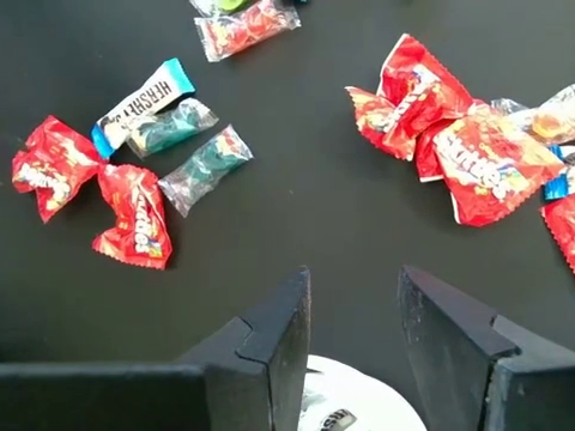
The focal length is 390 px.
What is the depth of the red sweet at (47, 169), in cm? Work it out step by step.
True size ≈ 6.9 cm
Endpoints: (25, 192), (82, 135)
Size in pixels = √((82 − 25)² + (192 − 135)²) = 81 px
Depth = focal length × true size ÷ size in pixels = 390 × 6.9 ÷ 81 = 33.2 cm
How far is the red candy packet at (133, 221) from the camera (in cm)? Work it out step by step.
True size ≈ 7.4 cm
Endpoints: (130, 264), (139, 168)
Size in pixels = √((139 − 130)² + (264 − 168)²) = 96 px
Depth = focal length × true size ÷ size in pixels = 390 × 7.4 ÷ 96 = 30.1 cm
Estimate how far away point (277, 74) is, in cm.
29.7
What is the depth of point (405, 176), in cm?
26.9
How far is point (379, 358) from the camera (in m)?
0.260
